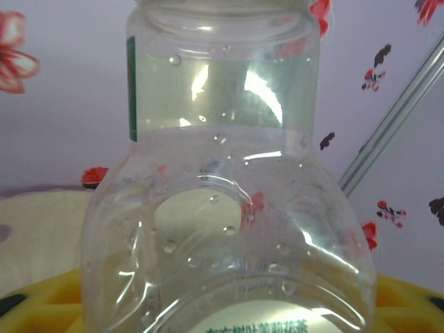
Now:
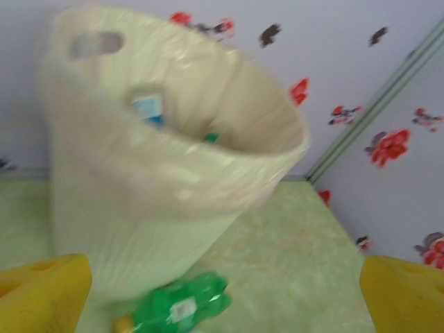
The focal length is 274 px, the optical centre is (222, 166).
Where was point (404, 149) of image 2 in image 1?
[375, 244]
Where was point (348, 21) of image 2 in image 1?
[294, 136]
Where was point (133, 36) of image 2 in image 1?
[25, 220]
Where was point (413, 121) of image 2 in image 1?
[379, 213]
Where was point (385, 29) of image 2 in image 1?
[333, 134]
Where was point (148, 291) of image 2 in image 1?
out of view
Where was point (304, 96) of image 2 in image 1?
[260, 205]
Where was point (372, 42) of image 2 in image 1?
[322, 147]
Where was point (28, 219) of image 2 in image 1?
out of view
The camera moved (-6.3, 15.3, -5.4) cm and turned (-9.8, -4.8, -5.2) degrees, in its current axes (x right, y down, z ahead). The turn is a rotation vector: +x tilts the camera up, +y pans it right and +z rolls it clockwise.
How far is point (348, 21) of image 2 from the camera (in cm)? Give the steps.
In image 1: (294, 136)
Lens distortion: small
With the camera's turn undone = (294, 136) rotated by (9.8, 4.8, 5.2) degrees = (327, 94)
Disparity in y = 94 − 21 = 73 px
Pixels from centre = 94 − 166 = -72 px
Depth = (focal length × move down − pixels from centre × move ahead) ÷ disparity = (274 × 15.3 − (-72) × (-5.4)) ÷ 73 = (4192.2 − 388.8) ÷ 73 = 3803.4 ÷ 73 = 52.1 cm
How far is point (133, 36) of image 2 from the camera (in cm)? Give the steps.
In image 1: (25, 220)
Lens distortion: small
With the camera's turn undone = (25, 220) rotated by (9.8, 4.8, 5.2) degrees = (58, 155)
Disparity in y = 155 − 36 = 119 px
Pixels from centre = 155 − 166 = -11 px
Depth = (focal length × move down − pixels from centre × move ahead) ÷ disparity = (274 × 15.3 − (-11) × (-5.4)) ÷ 119 = (4192.2 − 59.4) ÷ 119 = 4132.8 ÷ 119 = 34.7 cm
